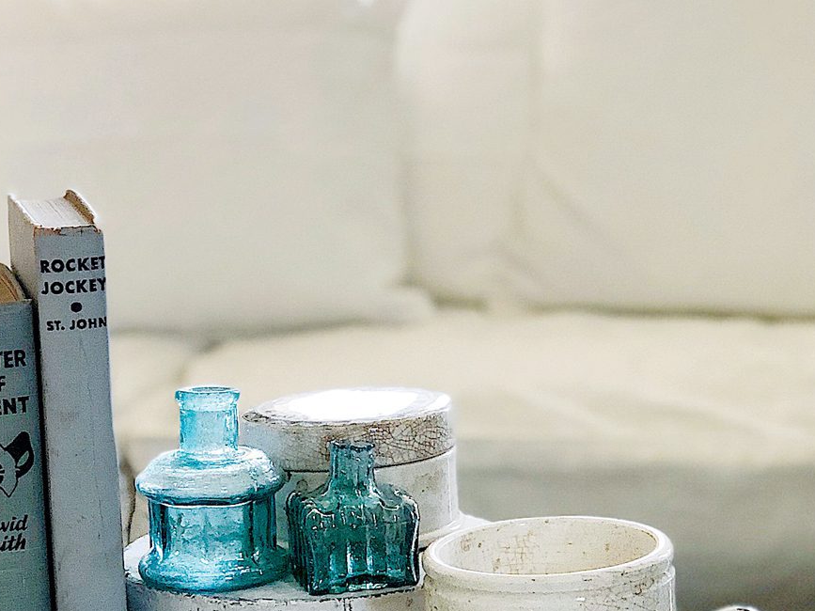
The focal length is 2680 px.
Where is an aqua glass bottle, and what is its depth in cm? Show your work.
Position in the image: (211, 502)
Endpoints: (210, 384), (211, 590)
Span in pixels = √((211 − 210)² + (590 − 384)²) = 206 px
Actual span ≈ 8.1 cm
Depth = focal length × actual span / span in pixels = 2680 × 8.1 / 206 = 105.4 cm
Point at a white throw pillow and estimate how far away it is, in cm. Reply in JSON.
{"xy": [118, 121], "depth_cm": 192.5}
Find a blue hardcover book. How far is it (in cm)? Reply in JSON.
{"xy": [78, 446], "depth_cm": 103.1}
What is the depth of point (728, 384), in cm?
168.6
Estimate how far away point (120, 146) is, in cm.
192.0
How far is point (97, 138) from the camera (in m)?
1.922
